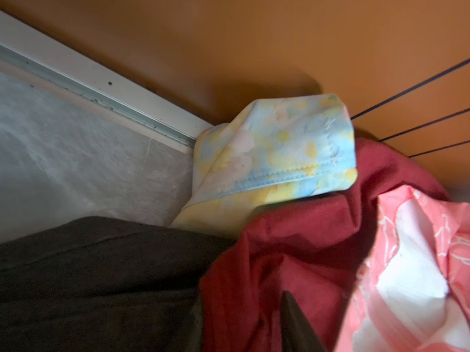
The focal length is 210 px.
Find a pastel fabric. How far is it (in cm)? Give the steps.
Location: (278, 150)
Opposite edges: (191, 192), (351, 123)
Apparent span = sqrt((351 - 191)**2 + (192 - 123)**2) = 174 px
Real span ~ 9.8 cm
Depth = focal length * real span / apparent span = 210 * 9.8 / 174 = 11.8 cm
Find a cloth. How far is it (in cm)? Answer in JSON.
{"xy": [311, 232], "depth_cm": 11.0}
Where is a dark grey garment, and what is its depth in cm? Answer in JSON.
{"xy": [63, 292], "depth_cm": 8.5}
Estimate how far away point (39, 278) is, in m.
0.09
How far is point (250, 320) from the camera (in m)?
0.08
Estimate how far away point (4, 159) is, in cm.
12.0
